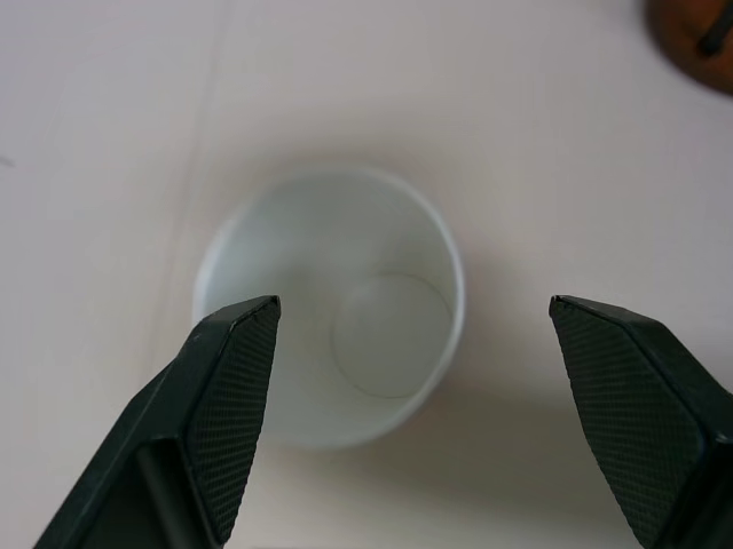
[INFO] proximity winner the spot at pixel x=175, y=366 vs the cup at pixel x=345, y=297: the spot at pixel x=175, y=366
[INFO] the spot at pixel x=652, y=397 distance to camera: 0.067 meters
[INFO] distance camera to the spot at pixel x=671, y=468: 0.064 meters
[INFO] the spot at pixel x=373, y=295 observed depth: 0.200 meters
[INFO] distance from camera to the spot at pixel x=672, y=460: 0.064 meters
